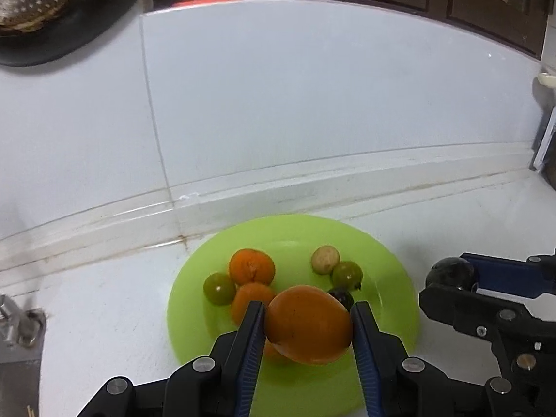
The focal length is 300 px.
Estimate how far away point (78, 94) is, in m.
0.190
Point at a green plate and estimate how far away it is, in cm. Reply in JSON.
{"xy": [388, 292], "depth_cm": 26.4}
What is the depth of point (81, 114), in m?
0.203
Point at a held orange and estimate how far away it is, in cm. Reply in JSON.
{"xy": [308, 324], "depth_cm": 10.4}
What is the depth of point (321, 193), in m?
0.365
